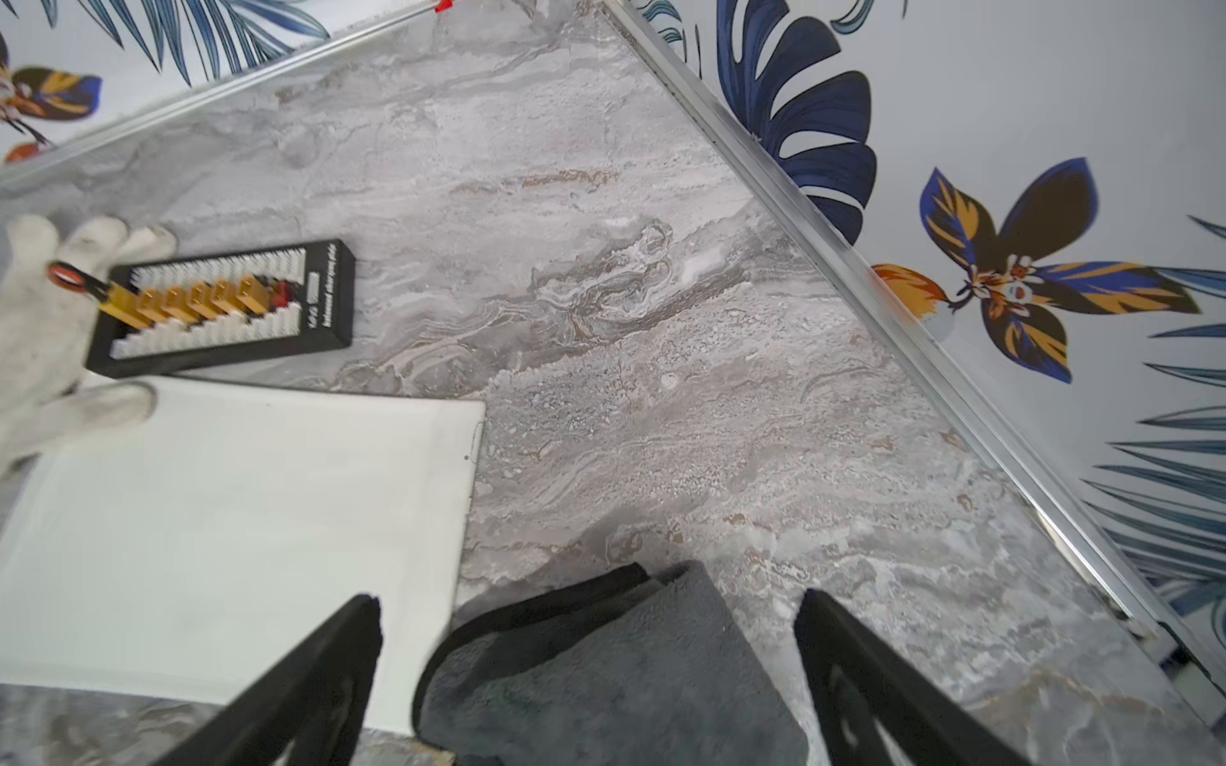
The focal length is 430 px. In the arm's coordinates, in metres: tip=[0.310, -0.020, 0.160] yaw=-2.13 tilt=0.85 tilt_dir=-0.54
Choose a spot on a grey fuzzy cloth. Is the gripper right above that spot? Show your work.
Grey fuzzy cloth: pixel (610, 671)
Going straight down, the gripper lands at: (604, 591)
Error right in the picture ~ 0.004 m
Error up in the picture ~ -0.033 m
Picture right, in the arm's axes = (cos(yaw), sin(yaw)) = (cos(-2.13), sin(-2.13)) = (-0.531, -0.848)
Picture up, in the arm's axes = (-sin(yaw), cos(yaw)) = (0.848, -0.531)
Move = error right * picture right + error up * picture up = 0.004 * (-0.531, -0.848) + (-0.033) * (0.848, -0.531) = (-0.030, 0.014) m
Target = tip + move = (0.310, -0.020) + (-0.030, 0.014) = (0.280, -0.006) m
Length of the move = sqrt((-0.030)**2 + 0.014**2) = 0.033 m
Lined up (within 0.02 m)? 0.033 >= 0.02, so no
